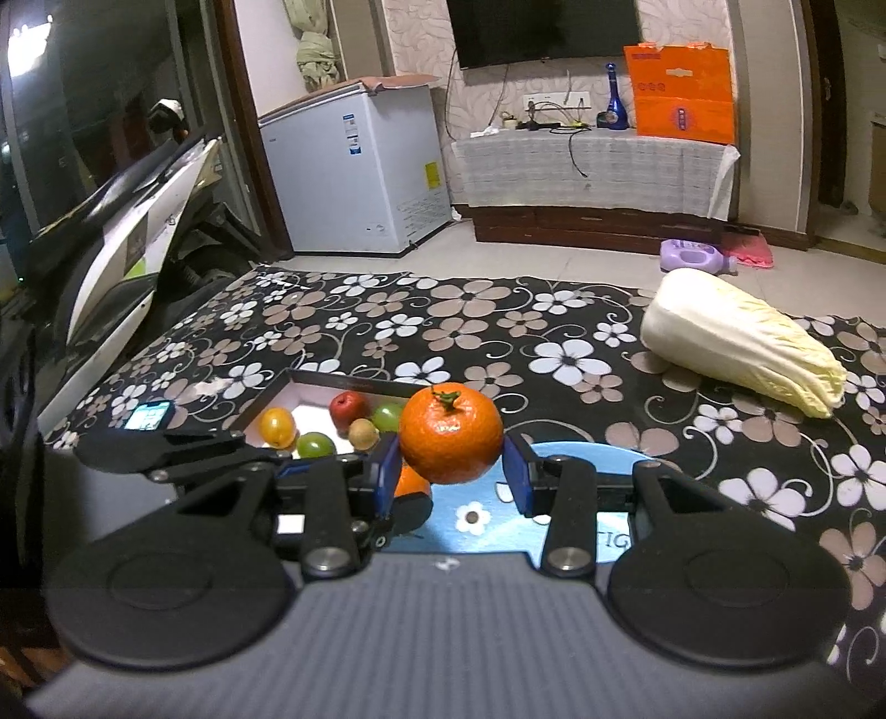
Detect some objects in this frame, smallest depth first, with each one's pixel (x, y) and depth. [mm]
blue plate: [481, 515]; 246 mm
green fruit: [310, 444]; 303 mm
brown round fruit: [362, 434]; 314 mm
green fruit: [386, 417]; 325 mm
red apple: [348, 406]; 330 mm
fruit tray: [308, 395]; 380 mm
smartphone: [150, 416]; 396 mm
orange paper bag: [680, 92]; 1147 mm
purple plastic bottle: [674, 253]; 1389 mm
blue glass bottle: [615, 116]; 1532 mm
white chest freezer: [354, 168]; 1801 mm

